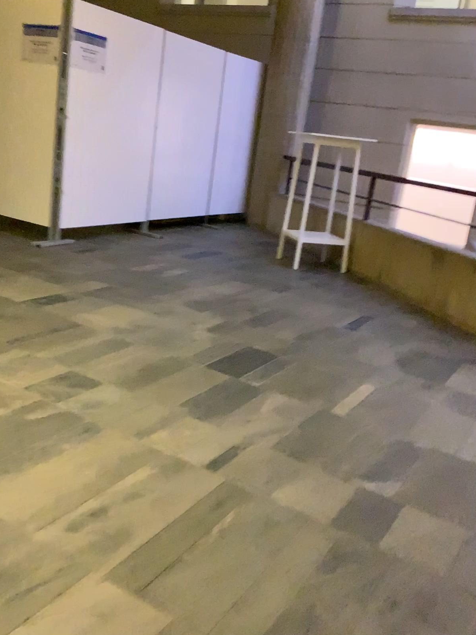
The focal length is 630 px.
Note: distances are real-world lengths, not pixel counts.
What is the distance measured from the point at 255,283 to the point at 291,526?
3.03 meters

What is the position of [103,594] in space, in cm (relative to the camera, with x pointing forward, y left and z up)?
(154, 32, -66)

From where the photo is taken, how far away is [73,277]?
428 cm

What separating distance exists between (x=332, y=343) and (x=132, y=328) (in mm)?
1148

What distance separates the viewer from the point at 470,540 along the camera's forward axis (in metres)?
2.00

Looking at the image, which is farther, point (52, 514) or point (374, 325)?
point (374, 325)

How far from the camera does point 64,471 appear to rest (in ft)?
6.61

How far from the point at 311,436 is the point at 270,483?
1.43ft

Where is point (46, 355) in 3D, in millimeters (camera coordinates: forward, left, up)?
(2904, 882, -175)

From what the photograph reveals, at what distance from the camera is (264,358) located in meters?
3.30

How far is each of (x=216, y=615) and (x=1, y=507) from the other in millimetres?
691

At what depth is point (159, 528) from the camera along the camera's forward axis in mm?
1812

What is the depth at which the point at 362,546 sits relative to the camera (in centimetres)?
188

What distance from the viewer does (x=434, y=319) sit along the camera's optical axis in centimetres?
456

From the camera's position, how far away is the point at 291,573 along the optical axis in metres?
1.72

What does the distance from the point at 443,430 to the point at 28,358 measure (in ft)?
6.05

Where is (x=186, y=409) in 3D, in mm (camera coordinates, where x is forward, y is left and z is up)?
(2581, 208, -371)

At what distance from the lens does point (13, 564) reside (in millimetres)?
1586

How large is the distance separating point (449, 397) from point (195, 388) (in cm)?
127
